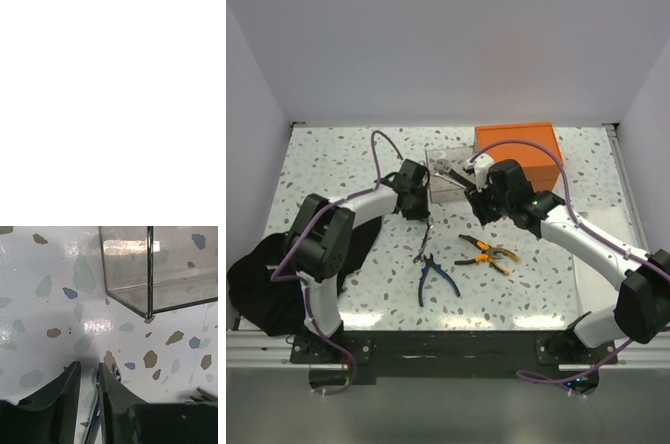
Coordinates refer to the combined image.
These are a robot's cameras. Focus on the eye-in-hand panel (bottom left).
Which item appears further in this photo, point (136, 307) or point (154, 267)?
point (154, 267)

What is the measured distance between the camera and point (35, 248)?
0.11 metres

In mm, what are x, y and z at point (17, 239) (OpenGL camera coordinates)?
(-56, 58, -107)

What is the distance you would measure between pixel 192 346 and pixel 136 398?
128 mm

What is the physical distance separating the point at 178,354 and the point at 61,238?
0.476ft

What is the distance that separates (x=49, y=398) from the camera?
0.08 m

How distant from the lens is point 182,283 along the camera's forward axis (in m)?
0.15

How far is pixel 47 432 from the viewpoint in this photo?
0.173 ft

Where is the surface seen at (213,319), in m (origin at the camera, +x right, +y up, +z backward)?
(0.101, 0.015, -0.181)

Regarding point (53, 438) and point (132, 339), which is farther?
point (132, 339)

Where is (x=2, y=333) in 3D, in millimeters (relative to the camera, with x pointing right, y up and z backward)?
(-74, 1, -122)

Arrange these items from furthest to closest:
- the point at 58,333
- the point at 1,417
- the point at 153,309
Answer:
the point at 58,333 → the point at 153,309 → the point at 1,417

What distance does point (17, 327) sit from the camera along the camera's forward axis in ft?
0.41

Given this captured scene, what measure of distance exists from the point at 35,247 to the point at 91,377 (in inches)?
4.26

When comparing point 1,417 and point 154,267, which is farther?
point 154,267

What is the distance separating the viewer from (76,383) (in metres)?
0.12

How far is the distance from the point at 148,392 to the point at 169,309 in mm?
126

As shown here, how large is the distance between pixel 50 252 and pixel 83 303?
4.0cm

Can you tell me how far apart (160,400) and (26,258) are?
18.2 cm

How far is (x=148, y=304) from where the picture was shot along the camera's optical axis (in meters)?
0.07

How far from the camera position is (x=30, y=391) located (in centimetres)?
14.5

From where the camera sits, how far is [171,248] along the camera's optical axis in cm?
14.1

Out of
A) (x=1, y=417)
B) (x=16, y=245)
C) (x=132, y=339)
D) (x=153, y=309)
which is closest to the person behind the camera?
(x=1, y=417)
